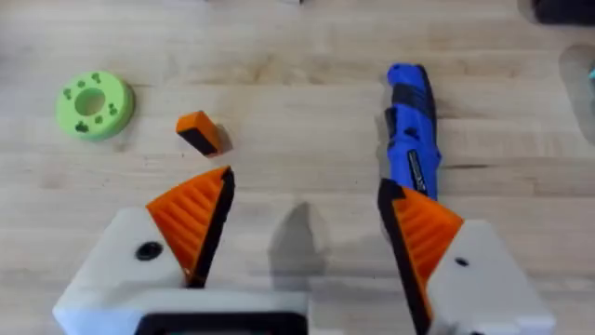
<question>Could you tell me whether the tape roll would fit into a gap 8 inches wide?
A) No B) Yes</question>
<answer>B)</answer>
